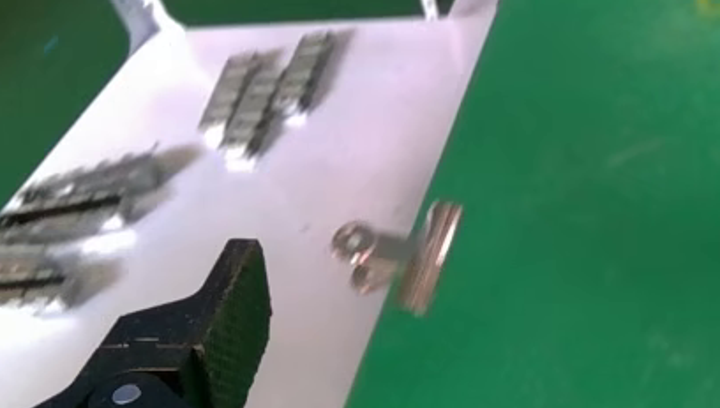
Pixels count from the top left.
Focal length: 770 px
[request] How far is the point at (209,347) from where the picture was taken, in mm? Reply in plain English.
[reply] In camera coordinates, the point at (209,347) has a depth of 126 mm.
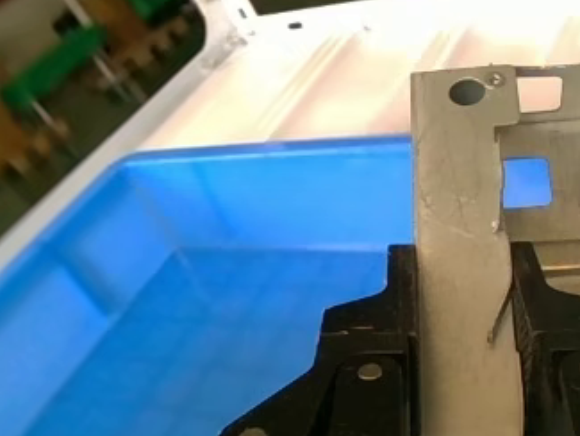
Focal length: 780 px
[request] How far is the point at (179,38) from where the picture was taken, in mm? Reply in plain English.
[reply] In camera coordinates, the point at (179,38) has a depth of 4697 mm.
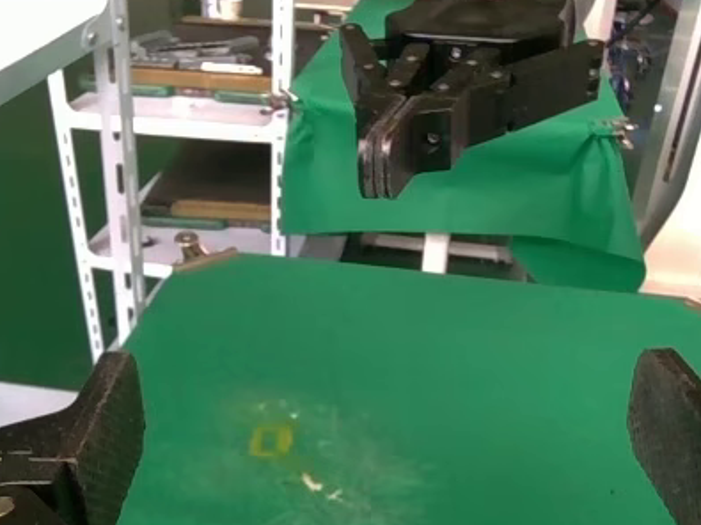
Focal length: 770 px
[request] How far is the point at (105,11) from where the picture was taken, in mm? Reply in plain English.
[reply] In camera coordinates, the point at (105,11) has a depth of 602 mm.
